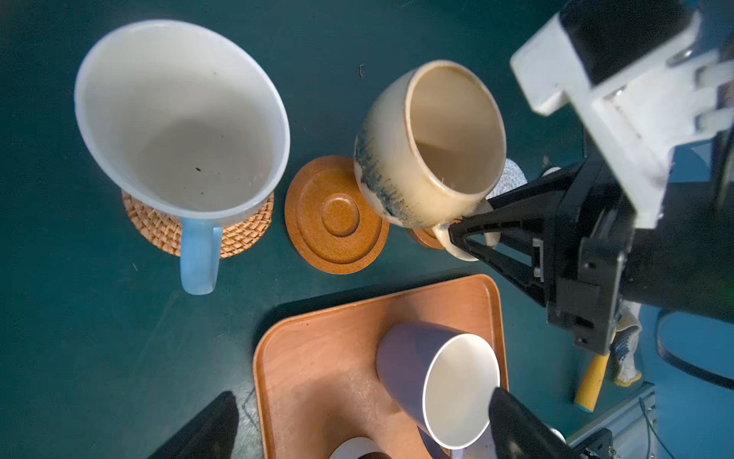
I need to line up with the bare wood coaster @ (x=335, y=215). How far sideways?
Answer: The side-to-side move that centers the gripper on the bare wood coaster @ (x=335, y=215) is 28 mm to the left.
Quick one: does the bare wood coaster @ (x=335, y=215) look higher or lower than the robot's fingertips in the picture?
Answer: The bare wood coaster @ (x=335, y=215) is higher in the picture.
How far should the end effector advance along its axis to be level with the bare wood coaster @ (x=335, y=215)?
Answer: The gripper's remaining advance to be level with the bare wood coaster @ (x=335, y=215) is 171 mm.
